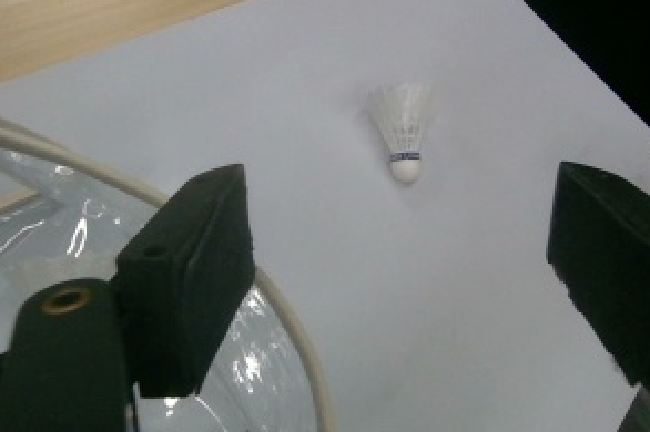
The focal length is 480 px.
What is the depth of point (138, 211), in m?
0.34
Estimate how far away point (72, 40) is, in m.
0.40
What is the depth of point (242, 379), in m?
0.31
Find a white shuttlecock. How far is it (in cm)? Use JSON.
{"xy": [400, 103], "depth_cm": 40.7}
